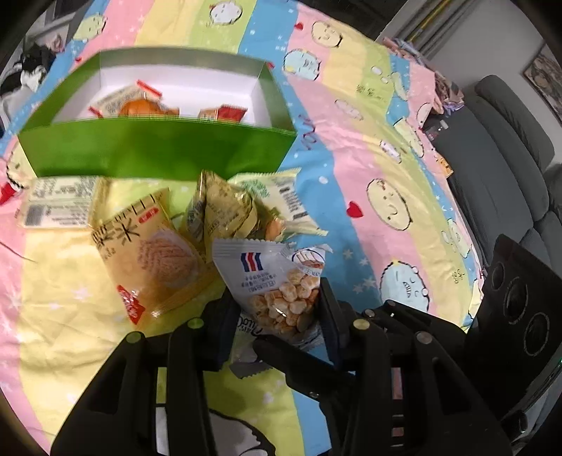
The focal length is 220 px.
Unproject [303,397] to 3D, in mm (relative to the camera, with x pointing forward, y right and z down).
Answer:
(131, 17, 134)

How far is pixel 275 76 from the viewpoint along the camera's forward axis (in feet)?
1.286

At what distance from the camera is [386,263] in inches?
9.43

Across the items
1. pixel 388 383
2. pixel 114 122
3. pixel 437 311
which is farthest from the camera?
pixel 437 311

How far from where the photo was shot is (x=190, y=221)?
0.487 ft

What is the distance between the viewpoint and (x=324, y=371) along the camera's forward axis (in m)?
0.077

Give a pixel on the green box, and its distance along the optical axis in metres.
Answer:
(157,150), 0.146 metres

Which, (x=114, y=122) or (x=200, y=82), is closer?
(x=114, y=122)

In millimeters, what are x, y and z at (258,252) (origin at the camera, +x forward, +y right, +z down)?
(107, -12, 12)

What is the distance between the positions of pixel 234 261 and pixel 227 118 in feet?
0.652

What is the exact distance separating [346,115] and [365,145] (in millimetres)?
101

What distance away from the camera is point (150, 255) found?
122 mm

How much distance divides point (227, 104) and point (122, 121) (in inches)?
7.87

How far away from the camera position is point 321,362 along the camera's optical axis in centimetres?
8.1

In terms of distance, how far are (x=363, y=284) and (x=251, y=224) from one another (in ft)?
0.448

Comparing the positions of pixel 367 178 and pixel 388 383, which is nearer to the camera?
pixel 388 383

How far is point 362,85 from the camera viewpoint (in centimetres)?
50.5

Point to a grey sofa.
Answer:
(509, 147)

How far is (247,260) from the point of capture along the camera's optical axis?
103mm

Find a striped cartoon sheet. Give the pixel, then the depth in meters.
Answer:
[368, 140], 0.393 meters
